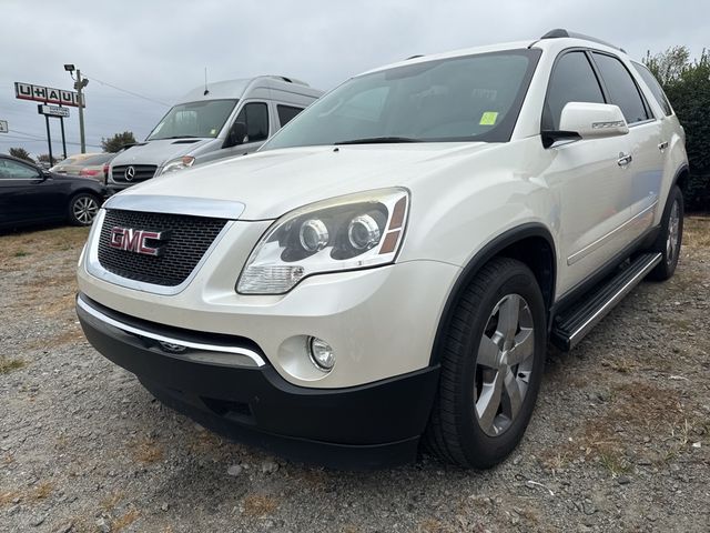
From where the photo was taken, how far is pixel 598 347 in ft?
10.9

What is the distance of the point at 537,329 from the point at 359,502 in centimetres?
101

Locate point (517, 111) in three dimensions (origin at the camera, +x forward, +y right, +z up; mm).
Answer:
(2387, 722, 687)

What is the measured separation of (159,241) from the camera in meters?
1.92

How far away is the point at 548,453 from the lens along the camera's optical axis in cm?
225

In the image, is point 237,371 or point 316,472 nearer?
point 237,371

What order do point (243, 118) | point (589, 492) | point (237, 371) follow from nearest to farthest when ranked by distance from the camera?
point (237, 371) < point (589, 492) < point (243, 118)

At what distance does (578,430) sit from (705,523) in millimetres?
617

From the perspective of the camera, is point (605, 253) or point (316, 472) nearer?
point (316, 472)

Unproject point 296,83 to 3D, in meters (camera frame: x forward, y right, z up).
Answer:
(9.28, -1.01, 3.15)

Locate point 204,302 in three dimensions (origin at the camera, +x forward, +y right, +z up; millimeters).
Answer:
(1714, -479, -115)

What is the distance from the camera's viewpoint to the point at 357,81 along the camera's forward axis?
3488 mm

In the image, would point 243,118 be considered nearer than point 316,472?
No

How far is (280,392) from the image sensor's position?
163 cm

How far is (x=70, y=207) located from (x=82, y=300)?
8008 mm

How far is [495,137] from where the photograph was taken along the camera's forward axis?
229cm

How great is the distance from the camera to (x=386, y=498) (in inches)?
79.7

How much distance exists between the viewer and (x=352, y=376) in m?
1.60

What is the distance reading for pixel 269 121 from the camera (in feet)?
27.2

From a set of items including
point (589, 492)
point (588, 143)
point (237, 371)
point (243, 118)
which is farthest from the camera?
point (243, 118)

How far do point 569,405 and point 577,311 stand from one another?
0.51 metres

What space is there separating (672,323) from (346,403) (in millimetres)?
2997

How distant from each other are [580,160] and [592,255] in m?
0.57
